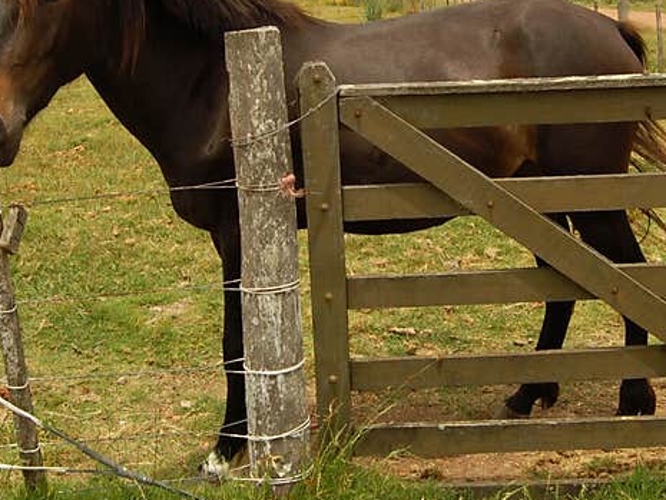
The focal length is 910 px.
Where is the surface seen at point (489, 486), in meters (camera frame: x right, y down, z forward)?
(0.63, 0.95, 3.73)

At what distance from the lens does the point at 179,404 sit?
531 centimetres

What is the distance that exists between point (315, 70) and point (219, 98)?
3.48ft

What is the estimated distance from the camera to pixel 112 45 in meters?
4.06

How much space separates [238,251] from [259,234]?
2.92 feet

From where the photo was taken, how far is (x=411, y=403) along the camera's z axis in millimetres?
5345

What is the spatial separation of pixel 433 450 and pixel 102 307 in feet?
11.9

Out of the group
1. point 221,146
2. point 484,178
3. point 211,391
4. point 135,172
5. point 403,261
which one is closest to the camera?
point 484,178

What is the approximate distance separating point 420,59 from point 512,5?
2.19ft

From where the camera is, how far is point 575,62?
15.4ft

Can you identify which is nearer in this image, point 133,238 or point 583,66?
point 583,66

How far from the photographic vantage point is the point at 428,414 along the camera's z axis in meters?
5.18

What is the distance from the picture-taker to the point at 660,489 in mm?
3620

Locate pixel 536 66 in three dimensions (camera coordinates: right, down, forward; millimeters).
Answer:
(1047, -946, 4686)

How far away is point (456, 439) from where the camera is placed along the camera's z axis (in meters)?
3.72

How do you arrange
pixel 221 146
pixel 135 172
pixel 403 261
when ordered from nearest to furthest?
1. pixel 221 146
2. pixel 403 261
3. pixel 135 172

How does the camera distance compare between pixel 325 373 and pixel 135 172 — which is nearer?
pixel 325 373

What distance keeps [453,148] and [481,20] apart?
0.80 meters

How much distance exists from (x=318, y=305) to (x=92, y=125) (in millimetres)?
10818

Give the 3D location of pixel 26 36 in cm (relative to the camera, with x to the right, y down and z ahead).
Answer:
(-122, -85, 357)

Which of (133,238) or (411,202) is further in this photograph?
(133,238)

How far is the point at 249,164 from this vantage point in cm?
333

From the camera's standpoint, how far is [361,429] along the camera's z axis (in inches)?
142
